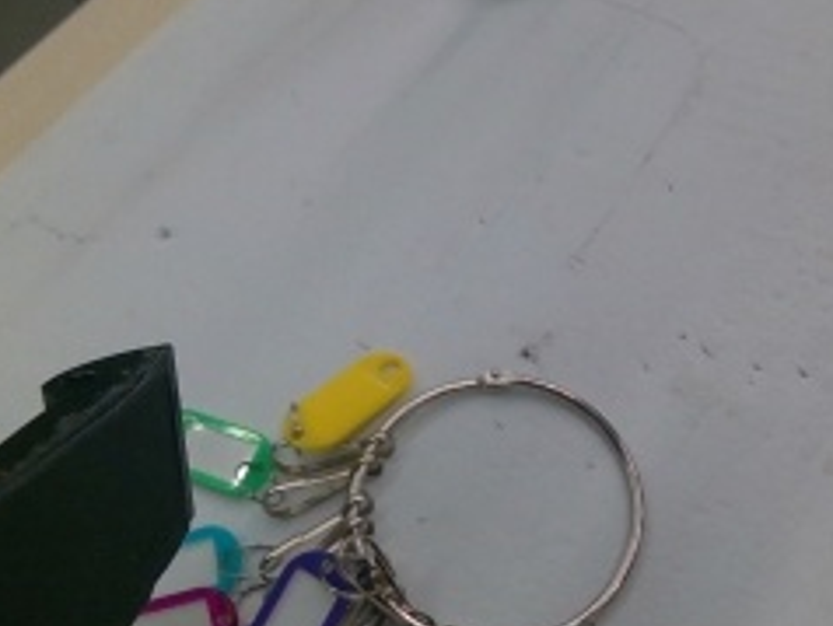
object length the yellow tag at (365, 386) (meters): 0.047
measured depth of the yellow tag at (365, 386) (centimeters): 25.2
